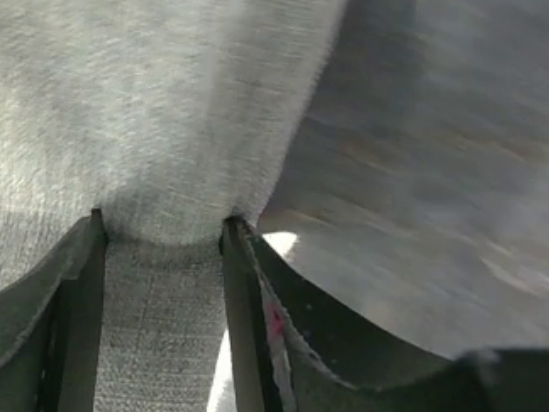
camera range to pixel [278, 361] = 8.2 cm
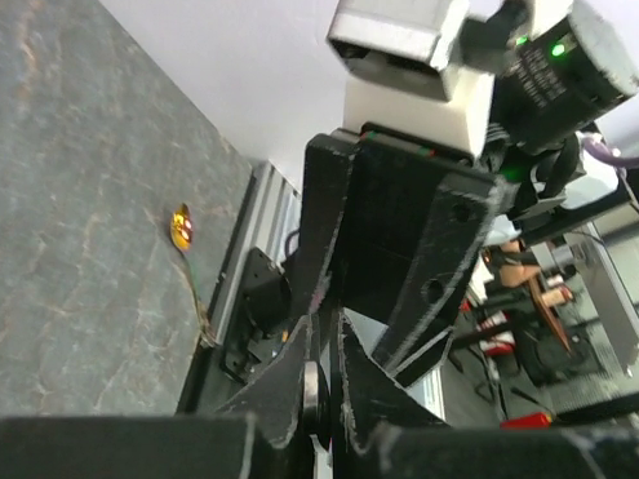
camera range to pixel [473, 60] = 16.3 cm
